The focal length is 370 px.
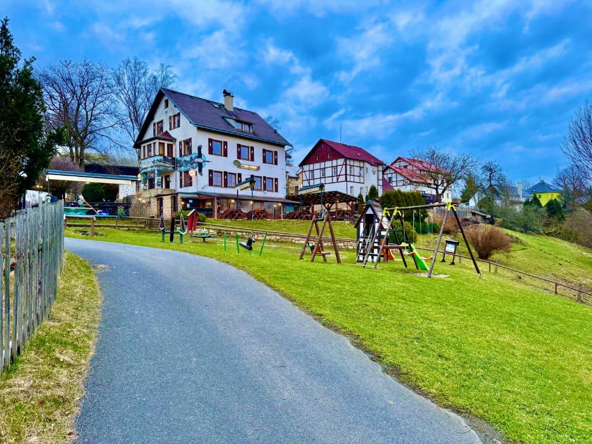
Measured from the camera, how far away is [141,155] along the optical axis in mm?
39562

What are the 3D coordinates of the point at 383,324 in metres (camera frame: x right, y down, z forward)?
(1.61, 1.88, 6.89)

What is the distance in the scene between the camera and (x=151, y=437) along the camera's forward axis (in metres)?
3.50

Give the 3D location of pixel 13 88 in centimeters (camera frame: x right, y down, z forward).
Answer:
(-878, -416, 1161)

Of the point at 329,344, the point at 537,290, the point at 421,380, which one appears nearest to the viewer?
the point at 421,380

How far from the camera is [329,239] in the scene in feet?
81.3

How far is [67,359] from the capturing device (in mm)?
4773

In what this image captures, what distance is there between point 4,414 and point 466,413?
4.66 meters

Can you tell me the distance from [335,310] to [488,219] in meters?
44.1

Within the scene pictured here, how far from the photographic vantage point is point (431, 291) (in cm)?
1023

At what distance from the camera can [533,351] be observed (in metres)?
6.28

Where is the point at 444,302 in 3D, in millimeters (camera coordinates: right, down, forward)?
(3593, 1940, 9047)

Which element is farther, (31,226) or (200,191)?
(200,191)

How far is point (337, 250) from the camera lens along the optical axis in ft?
50.8

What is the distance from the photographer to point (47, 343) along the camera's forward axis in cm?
509

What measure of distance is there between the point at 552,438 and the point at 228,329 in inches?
179

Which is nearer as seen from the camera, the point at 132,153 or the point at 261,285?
the point at 261,285

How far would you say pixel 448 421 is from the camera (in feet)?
13.2

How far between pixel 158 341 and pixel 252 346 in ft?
4.73

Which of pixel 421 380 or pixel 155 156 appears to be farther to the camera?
pixel 155 156

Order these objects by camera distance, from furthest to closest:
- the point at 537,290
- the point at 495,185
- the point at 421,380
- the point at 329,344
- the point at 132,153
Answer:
the point at 495,185 → the point at 132,153 → the point at 537,290 → the point at 329,344 → the point at 421,380

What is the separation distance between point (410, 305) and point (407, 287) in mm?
2213

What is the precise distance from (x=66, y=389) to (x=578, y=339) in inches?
355
